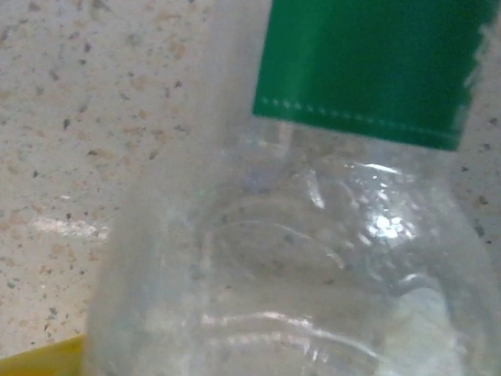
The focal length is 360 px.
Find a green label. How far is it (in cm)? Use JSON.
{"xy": [374, 62], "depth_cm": 6.6}
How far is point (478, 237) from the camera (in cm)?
8.9
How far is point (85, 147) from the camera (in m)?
0.09
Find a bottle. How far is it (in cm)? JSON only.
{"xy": [297, 277], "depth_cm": 9.7}
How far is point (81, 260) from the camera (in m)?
0.10
